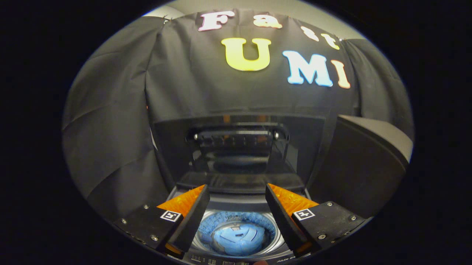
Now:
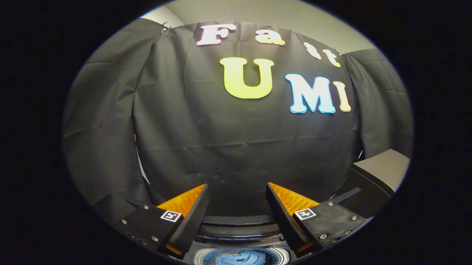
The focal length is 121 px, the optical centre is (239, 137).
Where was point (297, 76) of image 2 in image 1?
[294, 52]
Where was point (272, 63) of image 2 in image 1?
[269, 42]
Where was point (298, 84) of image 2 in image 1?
[295, 59]
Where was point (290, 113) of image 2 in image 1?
[287, 83]
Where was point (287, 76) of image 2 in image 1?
[284, 52]
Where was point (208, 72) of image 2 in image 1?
[211, 51]
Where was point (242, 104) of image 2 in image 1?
[243, 75]
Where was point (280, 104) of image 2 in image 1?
[277, 76]
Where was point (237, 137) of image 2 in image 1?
[238, 103]
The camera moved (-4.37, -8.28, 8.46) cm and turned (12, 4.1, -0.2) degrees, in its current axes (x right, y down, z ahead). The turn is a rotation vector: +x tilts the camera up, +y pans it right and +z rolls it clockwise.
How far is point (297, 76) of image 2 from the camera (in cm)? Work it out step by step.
In image 1: (294, 52)
Lens distortion: too large to triangulate
Depth by eye ~ 62.4 cm
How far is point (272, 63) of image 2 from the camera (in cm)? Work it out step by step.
In image 1: (269, 42)
Lens distortion: too large to triangulate
Depth by eye ~ 60.7 cm
